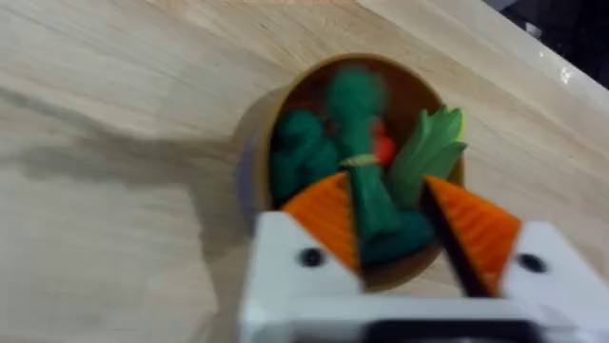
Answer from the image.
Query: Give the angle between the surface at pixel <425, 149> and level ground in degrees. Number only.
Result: 62
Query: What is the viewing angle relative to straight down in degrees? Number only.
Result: 25
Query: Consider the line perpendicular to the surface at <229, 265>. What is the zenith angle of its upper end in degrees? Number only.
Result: 0
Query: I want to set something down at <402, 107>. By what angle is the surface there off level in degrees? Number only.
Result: 75
